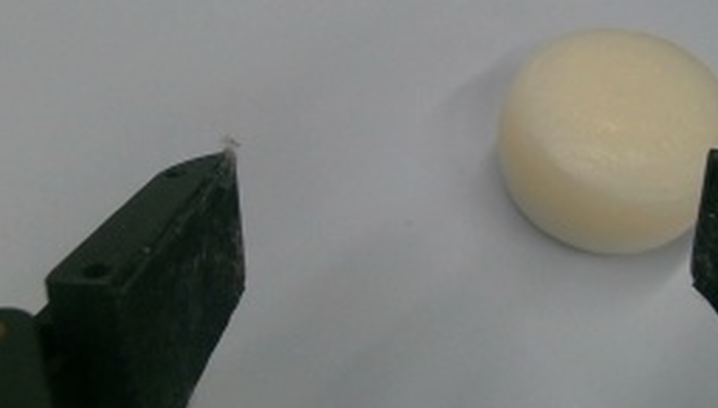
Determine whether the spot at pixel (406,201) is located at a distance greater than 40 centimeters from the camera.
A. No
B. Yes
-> A
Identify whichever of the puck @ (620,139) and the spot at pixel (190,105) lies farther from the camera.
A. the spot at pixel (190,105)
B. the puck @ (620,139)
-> A
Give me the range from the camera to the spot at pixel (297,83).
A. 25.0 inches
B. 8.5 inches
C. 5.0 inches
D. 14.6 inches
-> B
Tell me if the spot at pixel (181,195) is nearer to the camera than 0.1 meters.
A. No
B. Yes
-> B
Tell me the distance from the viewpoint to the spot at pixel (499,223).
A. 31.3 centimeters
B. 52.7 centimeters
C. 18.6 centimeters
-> C
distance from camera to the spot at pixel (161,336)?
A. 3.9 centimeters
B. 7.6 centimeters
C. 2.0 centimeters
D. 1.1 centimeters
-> B
